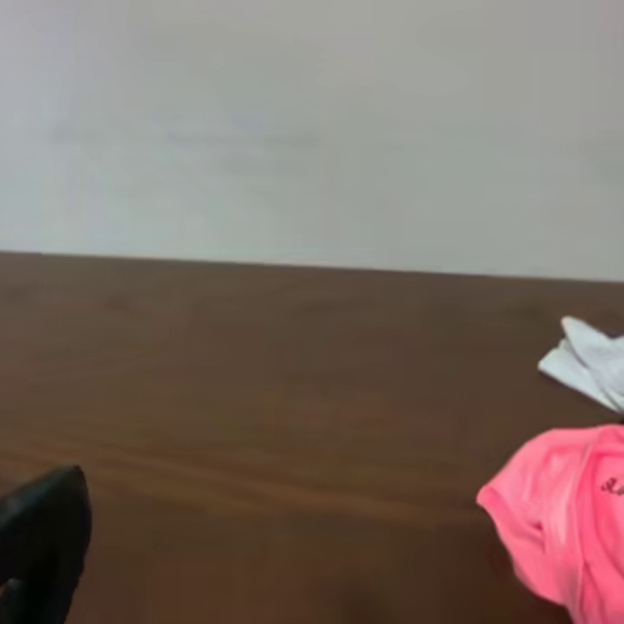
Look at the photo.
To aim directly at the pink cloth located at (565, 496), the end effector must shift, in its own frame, down.
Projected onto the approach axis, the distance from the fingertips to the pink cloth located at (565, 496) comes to 6 in.
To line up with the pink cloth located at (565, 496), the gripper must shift right.
